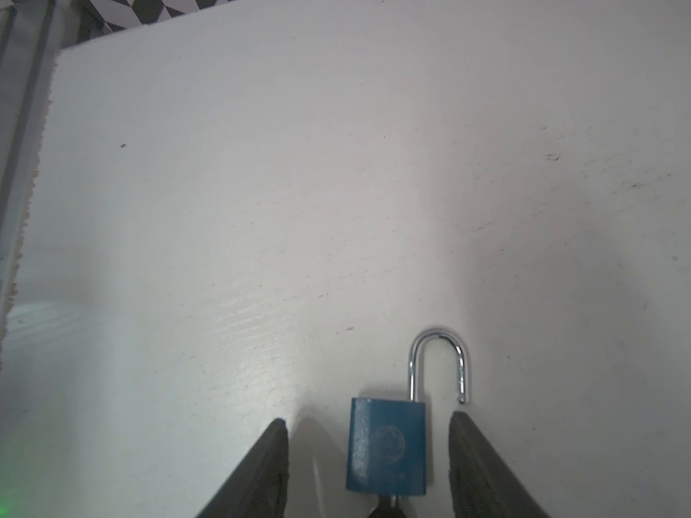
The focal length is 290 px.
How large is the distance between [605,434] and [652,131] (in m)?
0.125

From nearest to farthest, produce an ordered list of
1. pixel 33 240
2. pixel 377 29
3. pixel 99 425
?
pixel 99 425 → pixel 33 240 → pixel 377 29

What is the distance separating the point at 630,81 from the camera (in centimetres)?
13.5

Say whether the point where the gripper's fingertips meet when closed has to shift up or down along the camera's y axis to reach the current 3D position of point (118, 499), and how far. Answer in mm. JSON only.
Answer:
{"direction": "down", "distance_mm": 20}

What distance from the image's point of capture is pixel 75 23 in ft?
0.740

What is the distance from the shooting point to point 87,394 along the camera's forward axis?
11.2cm

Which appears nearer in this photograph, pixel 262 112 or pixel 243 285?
pixel 243 285

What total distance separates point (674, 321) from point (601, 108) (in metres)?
0.094

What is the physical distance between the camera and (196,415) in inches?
4.05

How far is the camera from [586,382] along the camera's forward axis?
89 millimetres

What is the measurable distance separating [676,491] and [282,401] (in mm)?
122

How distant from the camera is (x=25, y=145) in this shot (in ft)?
0.567

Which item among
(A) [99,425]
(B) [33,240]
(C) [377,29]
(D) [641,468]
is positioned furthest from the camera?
(C) [377,29]

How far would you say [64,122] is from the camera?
0.180m

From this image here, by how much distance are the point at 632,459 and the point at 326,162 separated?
0.150 metres

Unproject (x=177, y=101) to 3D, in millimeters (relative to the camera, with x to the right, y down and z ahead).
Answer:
(-95, -83, 174)

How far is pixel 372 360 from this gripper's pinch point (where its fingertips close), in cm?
2.4

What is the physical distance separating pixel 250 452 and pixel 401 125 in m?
0.139

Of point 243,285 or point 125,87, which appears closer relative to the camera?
point 243,285

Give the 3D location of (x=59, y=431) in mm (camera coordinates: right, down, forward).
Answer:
(-105, 59, 108)

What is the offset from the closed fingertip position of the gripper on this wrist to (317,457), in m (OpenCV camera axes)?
(-0.013, 0.006, 0.000)

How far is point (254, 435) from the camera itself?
97mm

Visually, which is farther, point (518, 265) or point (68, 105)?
point (68, 105)

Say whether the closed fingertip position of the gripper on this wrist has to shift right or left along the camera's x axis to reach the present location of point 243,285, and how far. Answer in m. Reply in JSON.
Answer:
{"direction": "left", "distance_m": 0.045}

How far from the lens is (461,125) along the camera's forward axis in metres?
0.138

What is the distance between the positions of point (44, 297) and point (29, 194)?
62 millimetres

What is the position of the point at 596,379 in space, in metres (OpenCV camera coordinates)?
(0.083, 0.037, 0.089)
